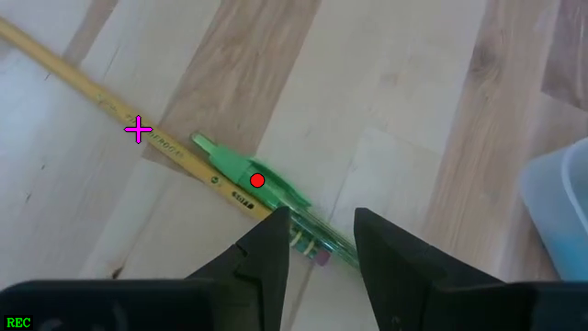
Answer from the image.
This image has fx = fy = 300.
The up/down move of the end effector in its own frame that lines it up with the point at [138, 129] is 25 millimetres up.
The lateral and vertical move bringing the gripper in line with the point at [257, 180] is 27 millimetres left and 5 millimetres up.
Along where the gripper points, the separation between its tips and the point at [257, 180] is 24 millimetres.
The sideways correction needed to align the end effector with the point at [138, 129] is 81 millimetres left.
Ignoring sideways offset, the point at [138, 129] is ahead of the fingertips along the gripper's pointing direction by 35 millimetres.
